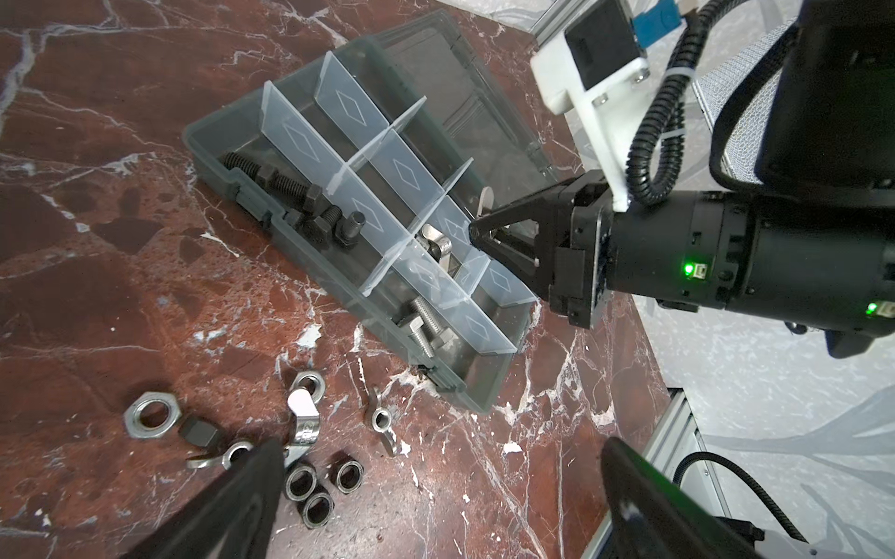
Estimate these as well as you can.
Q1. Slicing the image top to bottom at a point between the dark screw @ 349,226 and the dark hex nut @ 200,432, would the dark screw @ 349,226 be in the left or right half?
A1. Right.

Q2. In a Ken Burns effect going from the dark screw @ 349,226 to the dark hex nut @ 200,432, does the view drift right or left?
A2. Left.

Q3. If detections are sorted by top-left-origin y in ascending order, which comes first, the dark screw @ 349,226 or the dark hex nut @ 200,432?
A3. The dark screw.

